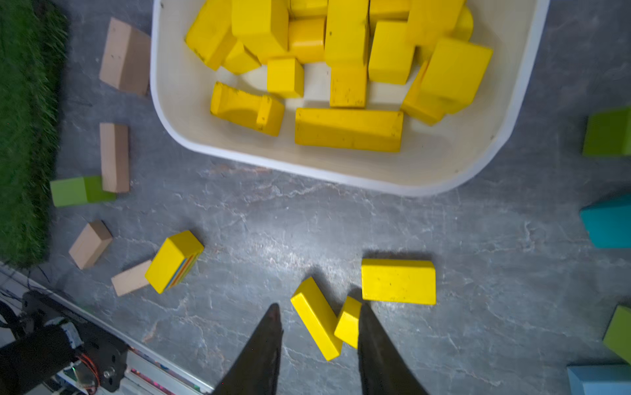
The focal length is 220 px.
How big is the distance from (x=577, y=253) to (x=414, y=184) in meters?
0.153

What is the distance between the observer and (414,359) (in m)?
0.207

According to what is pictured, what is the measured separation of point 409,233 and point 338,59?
0.482 feet

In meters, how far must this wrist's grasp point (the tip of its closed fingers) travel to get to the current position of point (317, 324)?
0.115

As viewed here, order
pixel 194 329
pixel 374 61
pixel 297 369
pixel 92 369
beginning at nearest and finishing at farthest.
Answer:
pixel 374 61 < pixel 297 369 < pixel 194 329 < pixel 92 369

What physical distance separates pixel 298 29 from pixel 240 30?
0.046 meters

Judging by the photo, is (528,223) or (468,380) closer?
(528,223)

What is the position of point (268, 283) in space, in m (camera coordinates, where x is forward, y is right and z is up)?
(0.237, -0.051, -0.090)

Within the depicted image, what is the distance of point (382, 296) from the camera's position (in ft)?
0.634

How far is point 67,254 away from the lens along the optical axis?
314mm

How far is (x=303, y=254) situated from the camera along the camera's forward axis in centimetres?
22.4

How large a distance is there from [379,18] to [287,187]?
149mm

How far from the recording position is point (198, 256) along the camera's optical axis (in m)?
0.255

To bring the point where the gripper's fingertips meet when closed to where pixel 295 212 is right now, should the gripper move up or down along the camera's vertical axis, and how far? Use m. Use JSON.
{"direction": "up", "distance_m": 0.032}

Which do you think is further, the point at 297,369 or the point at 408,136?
the point at 297,369

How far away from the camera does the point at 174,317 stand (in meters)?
0.274

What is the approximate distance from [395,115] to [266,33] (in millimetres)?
109

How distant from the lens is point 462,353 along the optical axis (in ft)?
0.641

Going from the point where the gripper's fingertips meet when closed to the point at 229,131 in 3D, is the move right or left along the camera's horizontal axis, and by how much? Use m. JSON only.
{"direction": "left", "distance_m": 0.087}

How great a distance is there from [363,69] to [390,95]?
0.031 meters

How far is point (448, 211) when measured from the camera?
0.188 m

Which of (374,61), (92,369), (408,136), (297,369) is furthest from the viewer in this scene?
(92,369)

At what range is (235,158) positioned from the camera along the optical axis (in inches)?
6.21

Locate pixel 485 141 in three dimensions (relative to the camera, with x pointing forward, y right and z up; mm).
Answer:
(125, 96, 27)

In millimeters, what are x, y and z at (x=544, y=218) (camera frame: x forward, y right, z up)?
(172, 178, -19)

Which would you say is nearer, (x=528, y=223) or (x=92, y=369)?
(x=528, y=223)

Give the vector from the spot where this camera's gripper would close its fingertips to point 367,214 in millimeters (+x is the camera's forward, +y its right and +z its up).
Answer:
(110, 46, 32)
